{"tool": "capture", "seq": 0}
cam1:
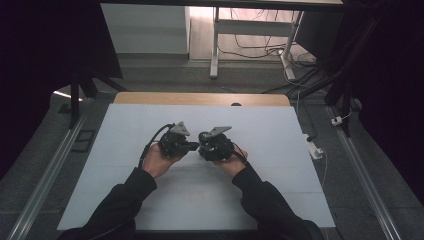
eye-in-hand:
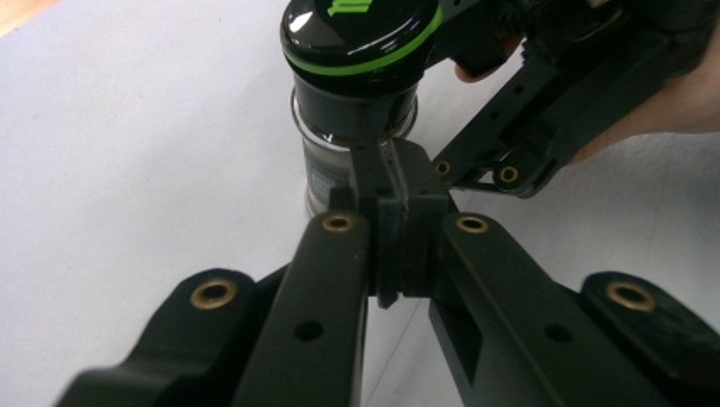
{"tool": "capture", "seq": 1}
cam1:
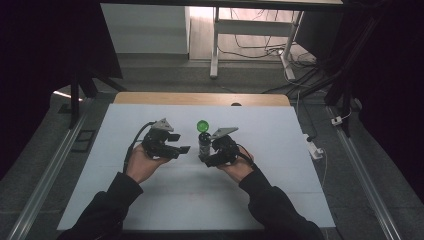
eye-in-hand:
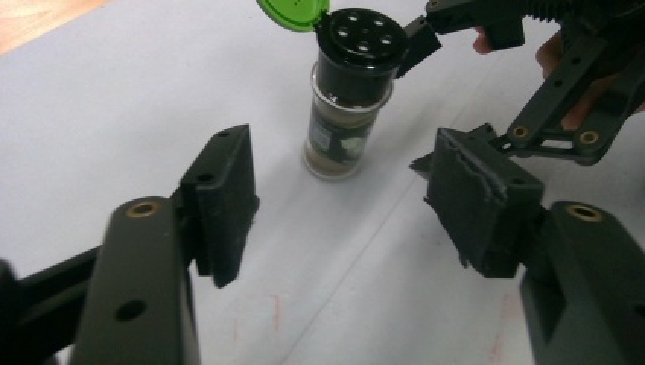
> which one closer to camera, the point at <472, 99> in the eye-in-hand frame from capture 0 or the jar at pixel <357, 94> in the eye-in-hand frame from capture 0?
the jar at pixel <357, 94> in the eye-in-hand frame from capture 0
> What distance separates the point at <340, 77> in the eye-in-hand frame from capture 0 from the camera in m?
0.091 m
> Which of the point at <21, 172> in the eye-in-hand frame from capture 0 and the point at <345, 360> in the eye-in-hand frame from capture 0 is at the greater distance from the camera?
the point at <21, 172> in the eye-in-hand frame from capture 0
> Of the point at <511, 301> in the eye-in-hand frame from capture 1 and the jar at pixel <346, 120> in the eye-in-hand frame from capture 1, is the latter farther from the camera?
no
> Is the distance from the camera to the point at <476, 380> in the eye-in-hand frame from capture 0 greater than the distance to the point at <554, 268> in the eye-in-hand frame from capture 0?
no
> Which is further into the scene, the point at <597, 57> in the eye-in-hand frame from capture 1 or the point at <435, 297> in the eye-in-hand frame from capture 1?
the point at <435, 297> in the eye-in-hand frame from capture 1
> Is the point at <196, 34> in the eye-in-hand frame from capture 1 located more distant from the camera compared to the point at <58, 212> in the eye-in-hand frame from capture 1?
yes
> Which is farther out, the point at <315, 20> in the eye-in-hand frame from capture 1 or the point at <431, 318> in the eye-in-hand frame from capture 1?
the point at <431, 318> in the eye-in-hand frame from capture 1
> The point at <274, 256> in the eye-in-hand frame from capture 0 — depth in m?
0.177 m
